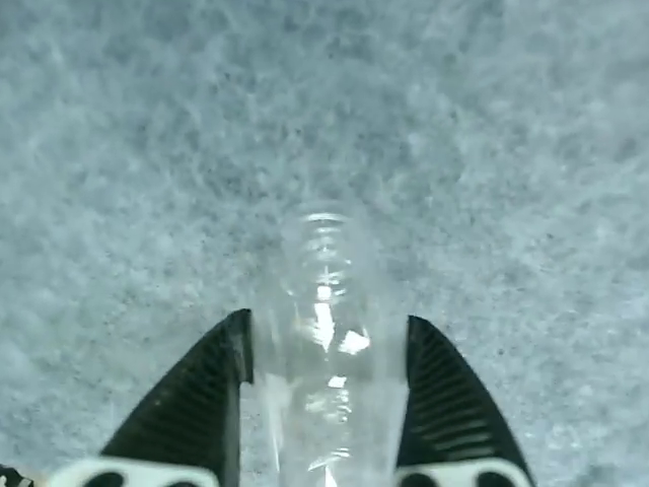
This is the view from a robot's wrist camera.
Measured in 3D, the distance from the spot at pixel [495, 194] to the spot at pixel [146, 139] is 9.0 centimeters.
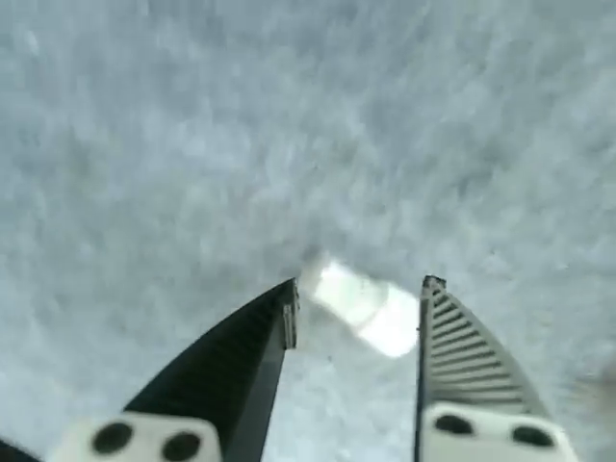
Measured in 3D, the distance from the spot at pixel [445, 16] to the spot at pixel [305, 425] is 19.4 centimeters.
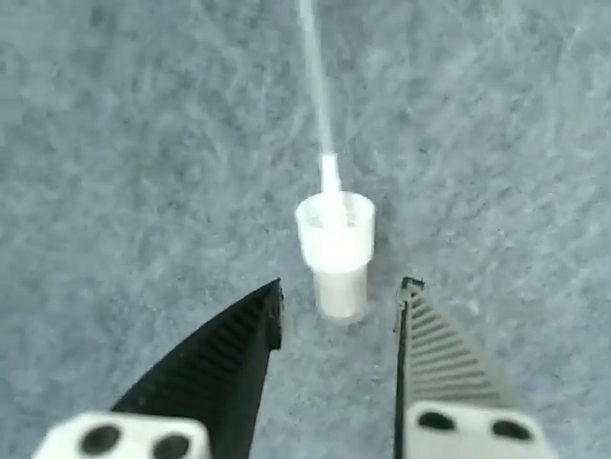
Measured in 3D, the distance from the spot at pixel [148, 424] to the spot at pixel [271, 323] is 4.5 centimeters.
